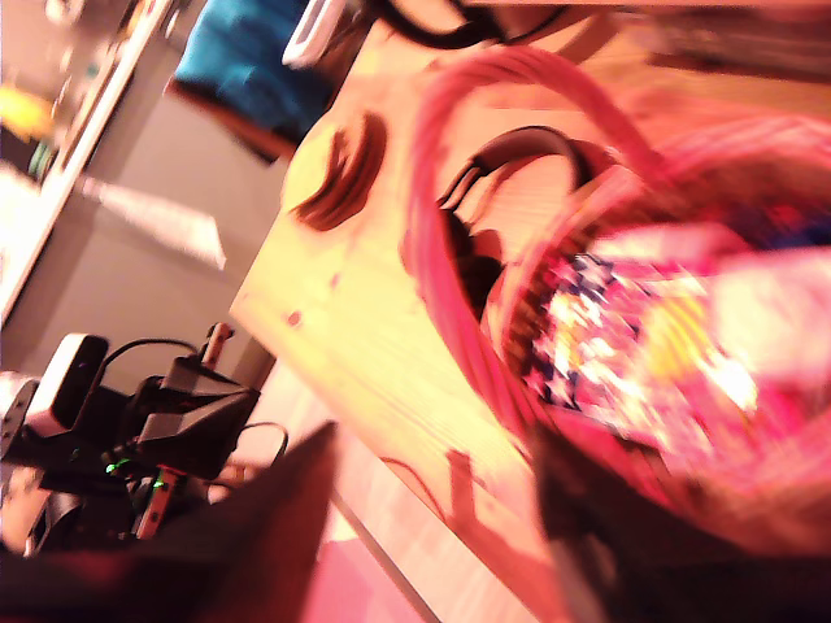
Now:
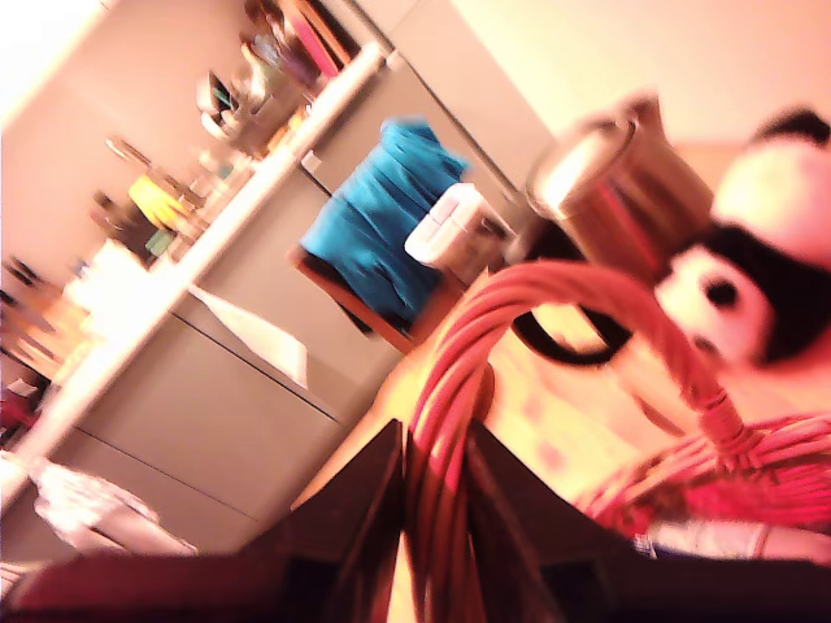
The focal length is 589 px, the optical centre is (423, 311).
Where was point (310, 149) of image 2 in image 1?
[172, 10]
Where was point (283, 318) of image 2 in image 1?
[196, 207]
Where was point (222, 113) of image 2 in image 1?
[68, 0]
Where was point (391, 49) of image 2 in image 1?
out of view
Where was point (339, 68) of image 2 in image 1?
out of view
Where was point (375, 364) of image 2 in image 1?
hidden
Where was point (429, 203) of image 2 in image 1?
[296, 6]
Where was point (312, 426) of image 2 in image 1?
hidden
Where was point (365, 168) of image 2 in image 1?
out of view
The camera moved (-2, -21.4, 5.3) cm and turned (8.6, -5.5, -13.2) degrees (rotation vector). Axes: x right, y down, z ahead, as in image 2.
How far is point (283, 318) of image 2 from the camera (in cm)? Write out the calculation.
In image 1: (196, 207)
Lens distortion: small
With the camera's turn undone = (196, 207) rotated by (-8.6, 5.5, 13.2) degrees = (280, 257)
Parallax in y = 257 - 318 = -61 px
Pixels from centre = 257 - 311 = -54 px
Depth = (focal length × move down - pixels from centre × move ahead) / parallax = (589 × (-21.4) - (-54) × 5.3) / (-61) = (-12604.6 - (-286.2)) / (-61) = -12318.4 / (-61) = 201.9 cm
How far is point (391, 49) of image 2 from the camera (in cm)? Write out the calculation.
In image 1: out of view, so can't triangulate
Depth ≈ 189.3 cm
